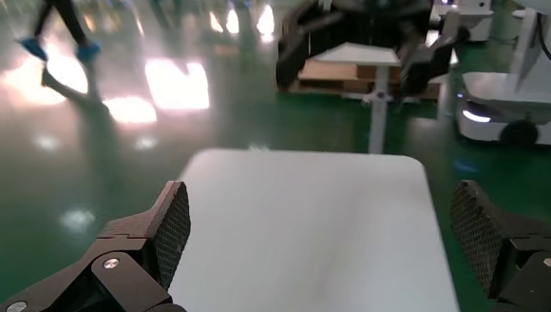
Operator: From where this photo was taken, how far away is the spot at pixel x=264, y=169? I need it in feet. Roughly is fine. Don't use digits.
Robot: three feet
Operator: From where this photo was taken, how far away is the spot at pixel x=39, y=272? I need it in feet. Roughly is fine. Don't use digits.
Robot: six feet
